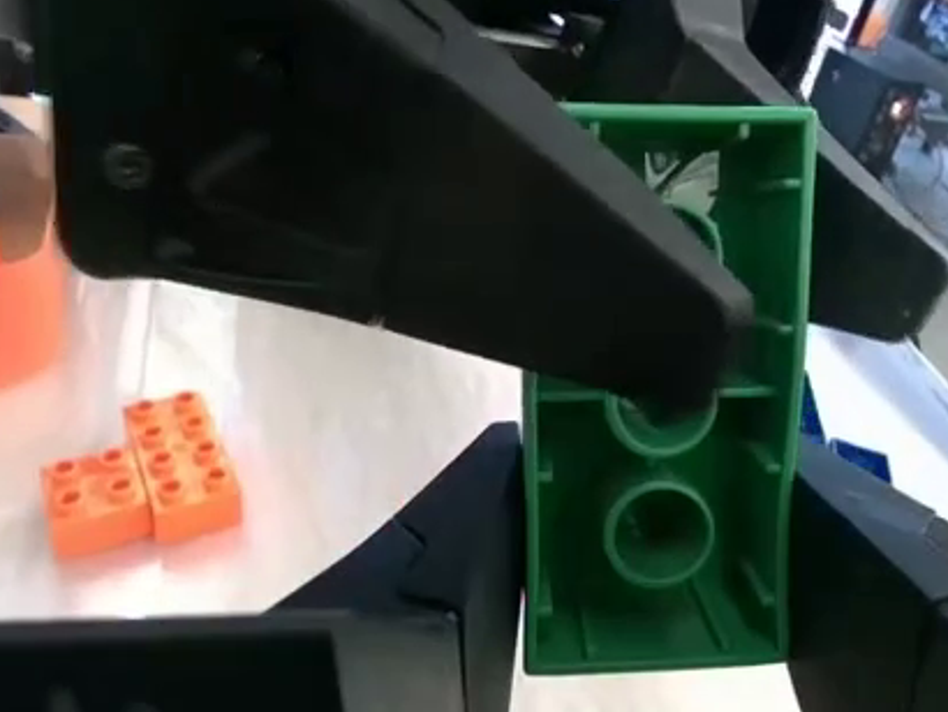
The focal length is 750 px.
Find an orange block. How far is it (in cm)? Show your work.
Location: (98, 514)
Opposite edges: (83, 455), (107, 549)
Span in the image = √((107 - 83)² + (549 - 455)²) = 97 px
True span ≈ 3.8 cm
Depth = focal length × true span / span in the image = 750 × 3.8 / 97 = 29.4 cm
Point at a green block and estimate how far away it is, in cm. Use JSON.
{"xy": [660, 493], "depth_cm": 9.6}
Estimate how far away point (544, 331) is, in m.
0.08
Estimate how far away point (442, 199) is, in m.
0.08
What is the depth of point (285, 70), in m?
0.08
